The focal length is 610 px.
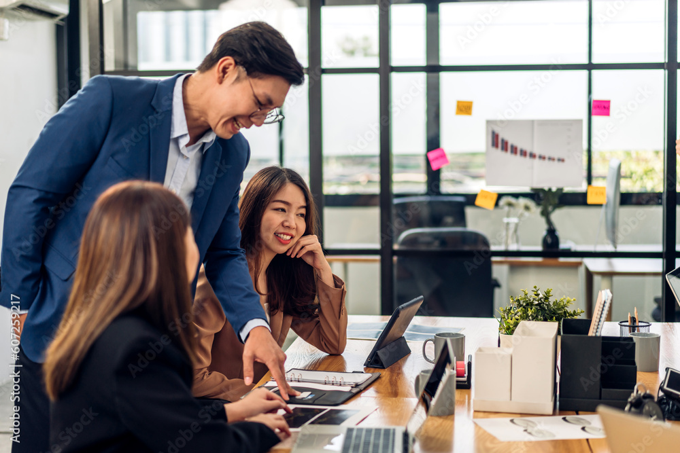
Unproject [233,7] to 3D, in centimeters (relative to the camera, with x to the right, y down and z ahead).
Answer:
(-68, -141, 392)

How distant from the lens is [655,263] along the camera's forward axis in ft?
12.3

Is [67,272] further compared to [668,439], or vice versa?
[67,272]

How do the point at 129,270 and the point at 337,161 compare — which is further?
the point at 337,161

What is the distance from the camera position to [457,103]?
3.81 meters

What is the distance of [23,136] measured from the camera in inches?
151

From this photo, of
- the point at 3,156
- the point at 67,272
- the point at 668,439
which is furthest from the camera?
the point at 3,156

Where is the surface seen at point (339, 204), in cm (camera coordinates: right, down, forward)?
(0, -14, 396)

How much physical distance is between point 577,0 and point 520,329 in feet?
9.46

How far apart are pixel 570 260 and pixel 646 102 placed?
1047 millimetres

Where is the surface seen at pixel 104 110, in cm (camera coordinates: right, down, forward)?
(-53, -26, 137)

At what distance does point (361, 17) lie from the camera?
3838mm

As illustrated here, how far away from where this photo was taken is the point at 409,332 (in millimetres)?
2201

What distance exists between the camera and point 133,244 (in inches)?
42.3

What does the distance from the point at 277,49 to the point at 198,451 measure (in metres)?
0.85

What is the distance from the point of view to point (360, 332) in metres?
2.26

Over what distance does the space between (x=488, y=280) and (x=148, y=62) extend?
8.41 feet

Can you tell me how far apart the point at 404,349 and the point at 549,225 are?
7.36ft

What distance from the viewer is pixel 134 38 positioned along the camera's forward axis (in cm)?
402

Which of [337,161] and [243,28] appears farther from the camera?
[337,161]

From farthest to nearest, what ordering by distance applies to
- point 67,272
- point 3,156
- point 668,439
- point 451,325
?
point 3,156 → point 451,325 → point 67,272 → point 668,439

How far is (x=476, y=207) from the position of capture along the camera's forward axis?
3.88 meters

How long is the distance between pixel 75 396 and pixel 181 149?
0.66 metres
